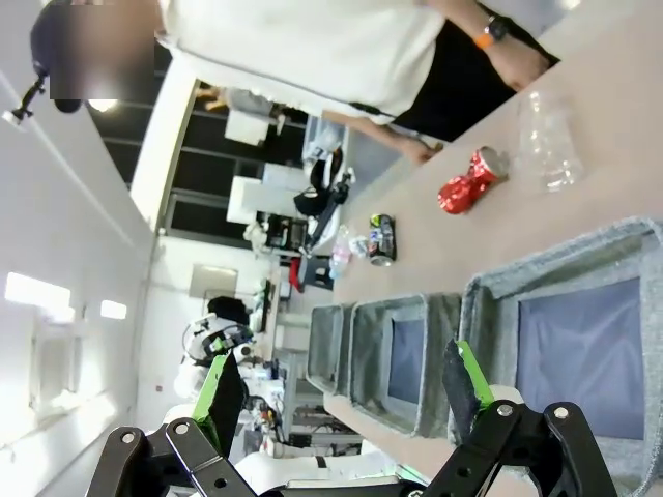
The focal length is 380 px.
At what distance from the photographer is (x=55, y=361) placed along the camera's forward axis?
2365 millimetres

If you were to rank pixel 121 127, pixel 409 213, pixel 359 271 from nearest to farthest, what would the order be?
pixel 409 213
pixel 359 271
pixel 121 127

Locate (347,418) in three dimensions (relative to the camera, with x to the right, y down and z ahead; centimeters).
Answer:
(4.9, 42.8, 93.7)

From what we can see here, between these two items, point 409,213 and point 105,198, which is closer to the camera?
point 409,213

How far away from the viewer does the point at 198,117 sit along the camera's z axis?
5.56 m

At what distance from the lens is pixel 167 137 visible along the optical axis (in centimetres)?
514.1

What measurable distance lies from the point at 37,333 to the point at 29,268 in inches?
19.70

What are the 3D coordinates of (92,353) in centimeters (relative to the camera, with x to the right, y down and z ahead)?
(-236.7, 97.1, 319.1)

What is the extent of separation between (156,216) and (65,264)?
249.7 cm

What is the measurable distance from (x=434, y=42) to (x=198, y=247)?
5.13 meters

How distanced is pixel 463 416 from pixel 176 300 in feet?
17.93

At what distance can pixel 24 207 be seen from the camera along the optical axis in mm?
1872

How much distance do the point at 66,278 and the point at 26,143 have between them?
1249mm

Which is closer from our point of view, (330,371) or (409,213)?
(409,213)

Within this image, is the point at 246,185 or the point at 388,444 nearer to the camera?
the point at 388,444

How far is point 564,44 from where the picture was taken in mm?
1020

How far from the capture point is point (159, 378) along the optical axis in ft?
15.87

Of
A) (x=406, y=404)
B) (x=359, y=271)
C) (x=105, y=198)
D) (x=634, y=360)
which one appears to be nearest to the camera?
(x=634, y=360)

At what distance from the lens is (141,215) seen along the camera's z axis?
4.46 meters

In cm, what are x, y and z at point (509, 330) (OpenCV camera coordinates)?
(23.1, 9.5, 44.1)

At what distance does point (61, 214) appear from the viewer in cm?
240.7

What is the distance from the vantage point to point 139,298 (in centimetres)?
474.1

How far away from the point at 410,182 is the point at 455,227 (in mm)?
220
